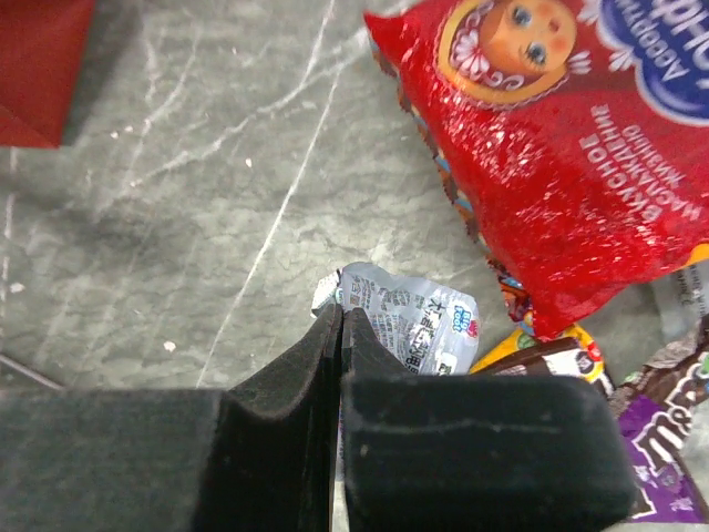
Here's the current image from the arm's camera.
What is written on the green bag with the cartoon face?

The bag with the face is red, not green.

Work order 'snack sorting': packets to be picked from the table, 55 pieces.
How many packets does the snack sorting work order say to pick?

The work order says to pick 55 pieces.

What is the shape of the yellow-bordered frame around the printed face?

Rounded, roughly oval.

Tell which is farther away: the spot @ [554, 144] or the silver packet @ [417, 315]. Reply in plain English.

Given the spot @ [554, 144] and the silver packet @ [417, 315], the farther one from the lens is the spot @ [554, 144].

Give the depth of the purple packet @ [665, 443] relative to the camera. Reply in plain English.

The purple packet @ [665, 443] appears at a camera distance of 21.9 cm.

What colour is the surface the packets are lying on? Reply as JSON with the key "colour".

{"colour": "grey"}

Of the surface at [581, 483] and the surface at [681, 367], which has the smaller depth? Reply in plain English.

Of the surface at [581, 483] and the surface at [681, 367], the camera is closer to the surface at [581, 483].

